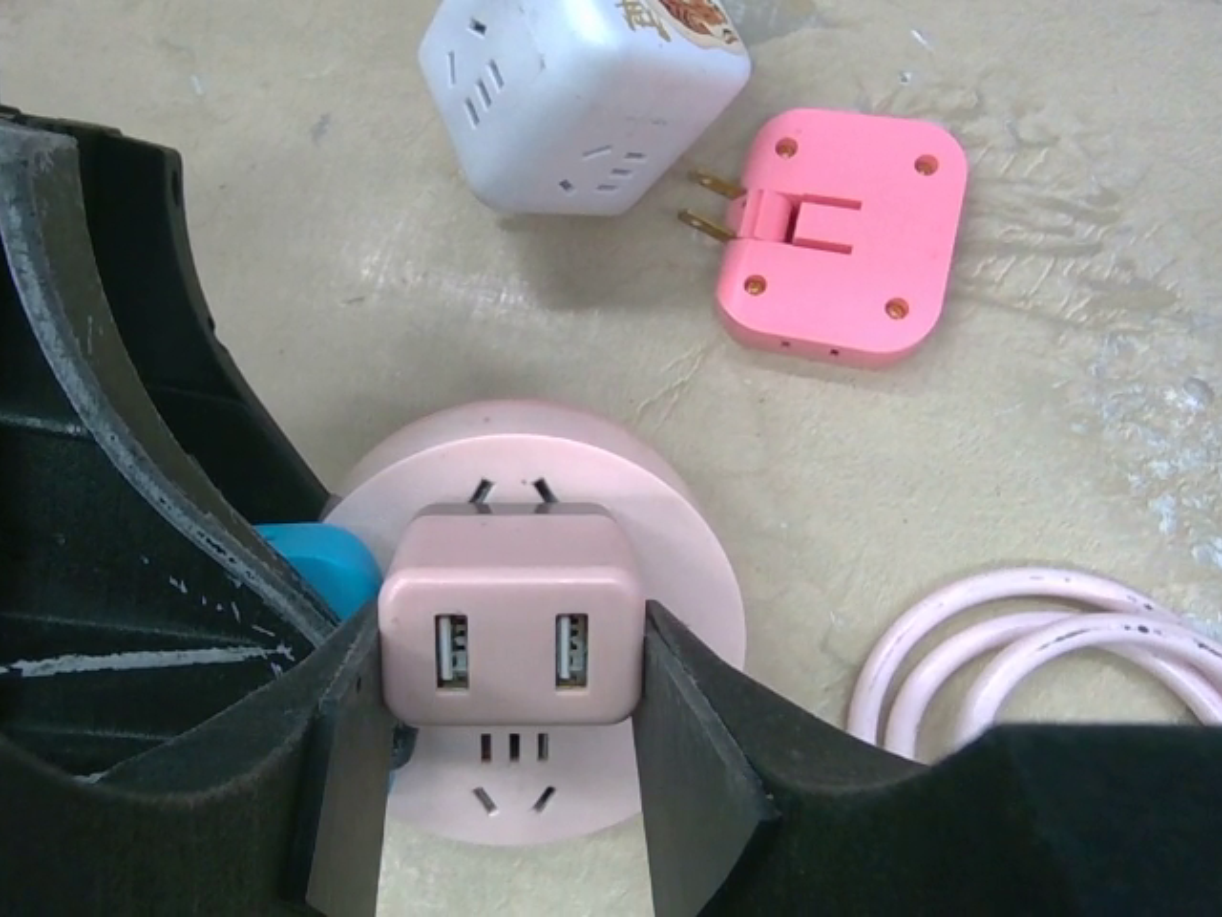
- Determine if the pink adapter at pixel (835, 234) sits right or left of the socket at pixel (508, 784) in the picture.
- Right.
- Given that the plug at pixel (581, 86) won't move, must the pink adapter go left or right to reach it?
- Left.
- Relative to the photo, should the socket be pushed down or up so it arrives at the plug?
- Up.
